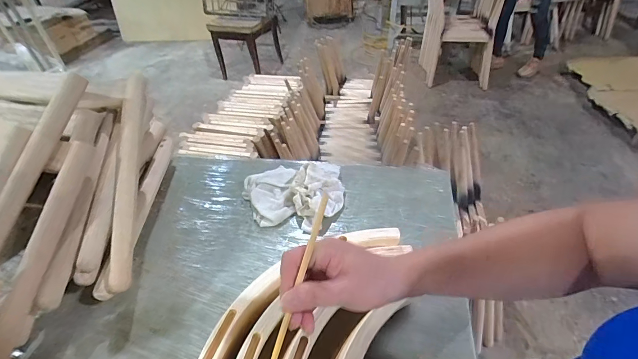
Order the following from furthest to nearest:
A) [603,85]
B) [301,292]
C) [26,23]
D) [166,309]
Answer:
[603,85]
[26,23]
[166,309]
[301,292]

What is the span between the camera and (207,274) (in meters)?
0.632

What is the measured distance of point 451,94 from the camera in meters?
2.586

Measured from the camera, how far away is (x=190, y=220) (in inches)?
29.21

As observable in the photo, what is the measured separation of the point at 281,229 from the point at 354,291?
42.2 cm

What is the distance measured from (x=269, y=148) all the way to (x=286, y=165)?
814 millimetres

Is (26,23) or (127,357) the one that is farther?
(26,23)

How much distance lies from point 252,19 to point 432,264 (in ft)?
9.089

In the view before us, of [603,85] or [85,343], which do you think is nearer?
[85,343]

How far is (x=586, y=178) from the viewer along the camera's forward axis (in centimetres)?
179.6

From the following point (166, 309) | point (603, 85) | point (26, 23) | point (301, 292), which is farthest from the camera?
point (603, 85)

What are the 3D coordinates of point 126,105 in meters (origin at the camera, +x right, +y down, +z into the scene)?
(-0.372, -0.144, 0.655)

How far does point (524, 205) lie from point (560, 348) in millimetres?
644

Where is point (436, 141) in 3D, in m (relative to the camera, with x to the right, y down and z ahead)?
(0.398, -0.129, 1.150)

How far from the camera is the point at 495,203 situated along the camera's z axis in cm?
163.9

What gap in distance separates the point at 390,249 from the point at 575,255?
0.951ft

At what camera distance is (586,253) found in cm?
32.3

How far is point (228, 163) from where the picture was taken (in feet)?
2.851

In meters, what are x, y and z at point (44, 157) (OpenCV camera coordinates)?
(-0.474, -0.038, 0.584)

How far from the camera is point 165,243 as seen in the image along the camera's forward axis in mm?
694

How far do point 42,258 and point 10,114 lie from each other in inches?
13.39

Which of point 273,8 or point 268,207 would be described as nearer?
point 268,207

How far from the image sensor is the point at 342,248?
301 millimetres
